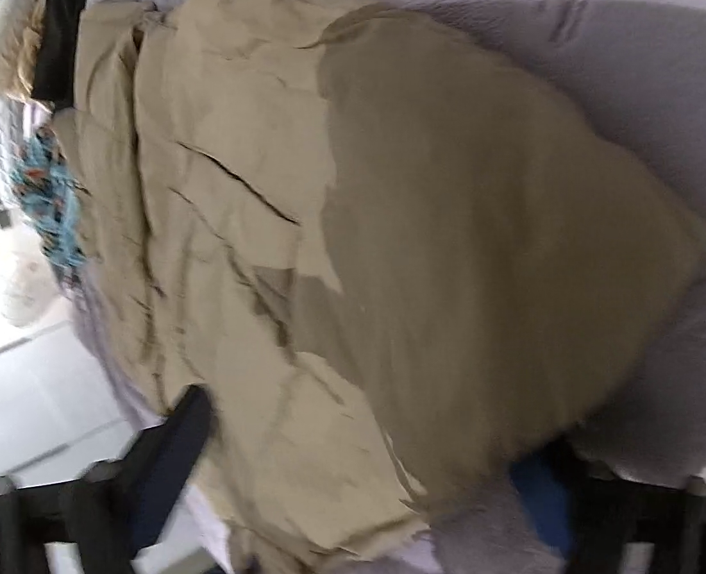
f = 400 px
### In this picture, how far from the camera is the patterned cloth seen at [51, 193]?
Roughly 28.8 inches

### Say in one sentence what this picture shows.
The picture shows a gripper held over a wrinkled brown cloth item laid out on a soft surface.

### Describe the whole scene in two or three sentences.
A large, creased piece of brown fabric lies spread over a soft greyish-purple surface, with part of it darker than the rest. Two dark gripper fingers reach in along the bottom of the view. At the left there is a bunched blue patterned cloth, with a pale tiled floor below it.

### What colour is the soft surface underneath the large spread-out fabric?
It is a greyish purple.

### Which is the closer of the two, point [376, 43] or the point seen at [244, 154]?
Point [376, 43]

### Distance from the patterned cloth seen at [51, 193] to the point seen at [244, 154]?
Roughly 35.6 inches

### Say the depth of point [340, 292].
Roughly 4.9 inches

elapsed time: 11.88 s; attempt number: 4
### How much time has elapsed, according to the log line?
The elapsed time is 11.88 s.

